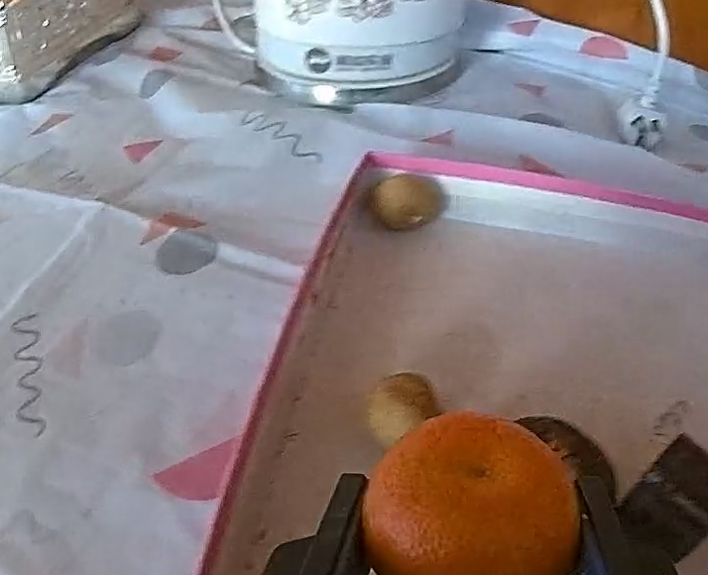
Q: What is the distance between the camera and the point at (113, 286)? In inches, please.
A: 10.5
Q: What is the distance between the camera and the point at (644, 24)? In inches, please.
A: 17.1
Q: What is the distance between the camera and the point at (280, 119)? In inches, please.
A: 13.9
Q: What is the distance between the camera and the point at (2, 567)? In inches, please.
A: 6.5
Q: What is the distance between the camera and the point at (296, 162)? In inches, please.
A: 12.8
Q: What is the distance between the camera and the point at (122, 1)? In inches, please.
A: 19.3
